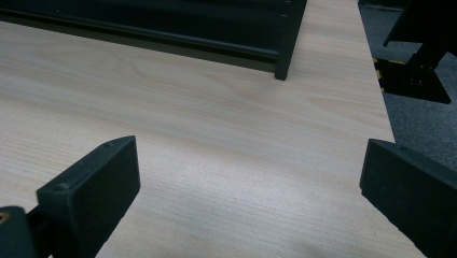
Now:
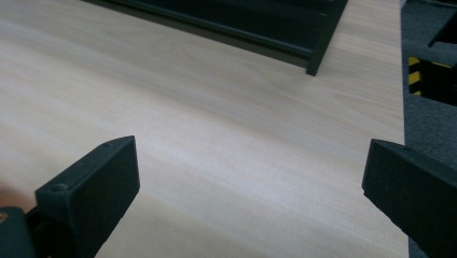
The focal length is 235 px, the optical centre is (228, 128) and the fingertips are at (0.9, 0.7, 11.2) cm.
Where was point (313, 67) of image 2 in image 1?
[282, 70]
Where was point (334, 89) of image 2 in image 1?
[310, 91]
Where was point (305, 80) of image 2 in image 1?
[275, 85]
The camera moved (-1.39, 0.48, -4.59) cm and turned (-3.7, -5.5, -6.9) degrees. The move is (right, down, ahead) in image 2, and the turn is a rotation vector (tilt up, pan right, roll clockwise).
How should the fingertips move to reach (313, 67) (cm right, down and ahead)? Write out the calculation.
Same point in image 1: (282, 70)
Lens distortion: small
Corrected for the turn = (282, 70) rotated by (3.7, 5.5, 6.9) degrees = (315, 60)
Disparity in y = 60 − 67 = -7 px, too small to triangulate
Estimated depth ≈ 32.7 cm
Right of the camera = (x − centre x) × depth ÷ focal length = (313 − 228) × 32.7 ÷ 235 = 11.8 cm
Down from the camera = (y − centre y) × depth ÷ focal length = (67 − 128) × 32.7 ÷ 235 = -8.5 cm
From the fingertips = (right, down, depth) − fingertips = (11.8, -8.5, 32.7) − (0.9, 0.7, 11.2) = (10.9, -9.2, 21.5) cm
Between the fingers? no
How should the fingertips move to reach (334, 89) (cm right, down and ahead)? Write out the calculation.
Same point in image 1: (310, 91)
Lens distortion: small
Corrected for the turn = (310, 91) rotated by (3.7, 5.5, 6.9) degrees = (342, 86)
Disparity in x = 342 − 334 = 8 px, too small to triangulate
Estimated depth ≈ 31.7 cm
Right of the camera = (x − centre x) × depth ÷ focal length = (334 − 228) × 31.7 ÷ 235 = 14.3 cm
Down from the camera = (y − centre y) × depth ÷ focal length = (89 − 128) × 31.7 ÷ 235 = -5.3 cm
From the fingertips = (right, down, depth) − fingertips = (14.3, -5.3, 31.7) − (0.9, 0.7, 11.2) = (13.4, -6.0, 20.5) cm
Between the fingers? no
